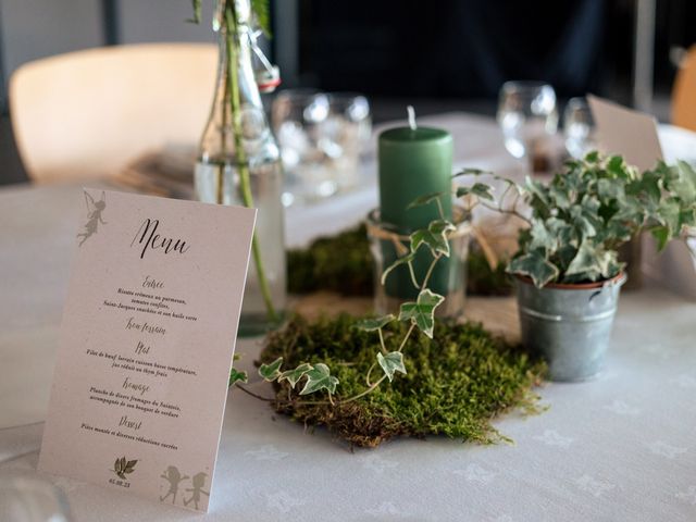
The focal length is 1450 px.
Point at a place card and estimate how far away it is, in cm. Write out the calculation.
Position in the image: (148, 346)
Edges: (126, 489), (170, 200)
Size in the image = √((170 - 126)² + (489 - 200)²) = 292 px
True size ≈ 17.9 cm
Depth = focal length · true size / size in the image = 1450 · 17.9 / 292 = 88.9 cm
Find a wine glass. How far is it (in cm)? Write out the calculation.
Position in the image: (320, 141)
Edges: (312, 200), (325, 92)
Size in the image = √((325 - 312)² + (200 - 92)²) = 109 px
True size ≈ 11.5 cm
Depth = focal length · true size / size in the image = 1450 · 11.5 / 109 = 153.0 cm
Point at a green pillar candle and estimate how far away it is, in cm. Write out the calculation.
Position in the image: (407, 184)
Edges: (411, 119), (413, 297)
Size in the image = √((413 - 411)² + (297 - 119)²) = 178 px
True size ≈ 13.1 cm
Depth = focal length · true size / size in the image = 1450 · 13.1 / 178 = 106.7 cm
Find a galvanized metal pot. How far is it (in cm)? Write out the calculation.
Position in the image: (569, 324)
Edges: (525, 277), (595, 374)
Size in the image = √((595 - 525)² + (374 - 277)²) = 120 px
True size ≈ 8.2 cm
Depth = focal length · true size / size in the image = 1450 · 8.2 / 120 = 99.1 cm
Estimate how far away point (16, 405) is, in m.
0.987
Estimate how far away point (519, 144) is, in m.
1.521
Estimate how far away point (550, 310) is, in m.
0.989
